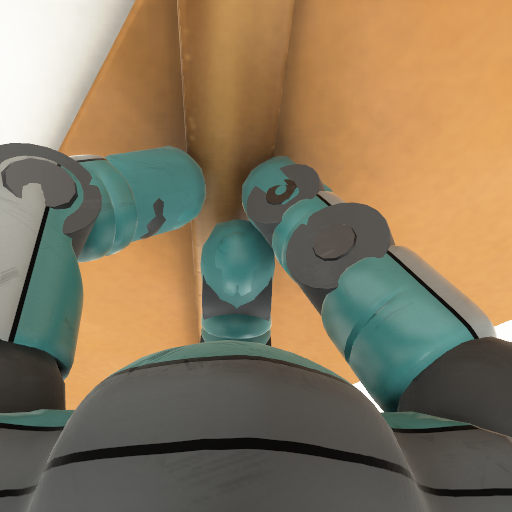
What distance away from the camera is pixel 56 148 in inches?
5.48

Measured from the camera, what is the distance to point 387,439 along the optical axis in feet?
0.118

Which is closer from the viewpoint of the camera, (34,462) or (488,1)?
(34,462)

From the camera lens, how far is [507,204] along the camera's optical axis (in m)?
0.144

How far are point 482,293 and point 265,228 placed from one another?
0.139 metres

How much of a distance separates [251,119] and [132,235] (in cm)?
4.5

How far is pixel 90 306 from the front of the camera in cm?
19.1

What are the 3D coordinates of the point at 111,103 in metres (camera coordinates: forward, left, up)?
(0.112, 0.041, 0.044)

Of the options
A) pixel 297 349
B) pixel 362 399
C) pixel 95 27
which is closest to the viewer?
pixel 362 399

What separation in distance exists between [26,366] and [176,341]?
165 millimetres

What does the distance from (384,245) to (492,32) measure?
68 millimetres

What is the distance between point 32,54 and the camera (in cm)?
11.5

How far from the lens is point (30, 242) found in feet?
0.216

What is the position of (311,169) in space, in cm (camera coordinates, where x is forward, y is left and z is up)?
(10.2, -1.4, 2.3)

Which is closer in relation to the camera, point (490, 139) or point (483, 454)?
point (483, 454)

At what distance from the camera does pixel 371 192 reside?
5.45 inches

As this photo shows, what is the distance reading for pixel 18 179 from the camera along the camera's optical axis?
0.234 feet

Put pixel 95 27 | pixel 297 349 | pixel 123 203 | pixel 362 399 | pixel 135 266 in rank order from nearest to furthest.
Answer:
pixel 362 399 < pixel 123 203 < pixel 95 27 < pixel 135 266 < pixel 297 349

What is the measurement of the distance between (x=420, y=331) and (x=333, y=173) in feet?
0.262

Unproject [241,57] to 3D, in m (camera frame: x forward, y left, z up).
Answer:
(0.094, 0.003, 0.048)

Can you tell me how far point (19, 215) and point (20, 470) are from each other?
1.64 inches

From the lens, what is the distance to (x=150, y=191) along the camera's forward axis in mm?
93
